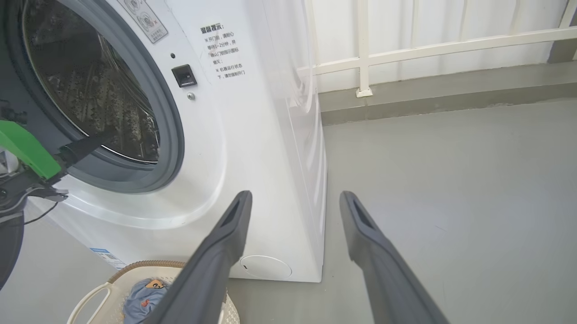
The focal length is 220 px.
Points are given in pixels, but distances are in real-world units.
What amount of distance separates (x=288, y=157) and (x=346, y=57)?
0.828 metres

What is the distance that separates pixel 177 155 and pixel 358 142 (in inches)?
27.64

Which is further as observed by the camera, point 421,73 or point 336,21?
point 421,73

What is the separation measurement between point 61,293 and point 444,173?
116.5cm

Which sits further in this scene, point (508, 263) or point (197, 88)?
point (508, 263)

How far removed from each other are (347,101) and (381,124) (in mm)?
176

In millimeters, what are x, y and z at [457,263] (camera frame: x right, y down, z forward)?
(345, 209, 439)

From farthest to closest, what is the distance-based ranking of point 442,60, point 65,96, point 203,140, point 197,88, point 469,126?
point 442,60
point 469,126
point 65,96
point 203,140
point 197,88

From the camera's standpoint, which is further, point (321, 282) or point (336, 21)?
point (336, 21)

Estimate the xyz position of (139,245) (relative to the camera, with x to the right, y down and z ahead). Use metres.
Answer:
(-0.320, 0.181, 0.466)

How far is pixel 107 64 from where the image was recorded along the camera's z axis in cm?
54.4

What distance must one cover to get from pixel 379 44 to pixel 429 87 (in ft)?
0.949

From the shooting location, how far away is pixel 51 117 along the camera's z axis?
37.1cm

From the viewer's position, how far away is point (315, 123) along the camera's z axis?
0.510 meters

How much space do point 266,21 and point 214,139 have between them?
0.485ft

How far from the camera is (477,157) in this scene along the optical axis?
661 millimetres

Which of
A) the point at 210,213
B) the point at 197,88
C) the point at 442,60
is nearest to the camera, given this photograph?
the point at 197,88

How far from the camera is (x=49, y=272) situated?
0.670 meters

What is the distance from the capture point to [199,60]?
209 mm

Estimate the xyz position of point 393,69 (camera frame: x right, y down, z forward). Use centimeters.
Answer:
(49.0, -43.1, 101.8)

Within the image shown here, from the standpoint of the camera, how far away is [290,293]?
1.535 feet

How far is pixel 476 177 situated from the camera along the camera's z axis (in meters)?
0.605

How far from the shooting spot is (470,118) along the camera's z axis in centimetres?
82.3
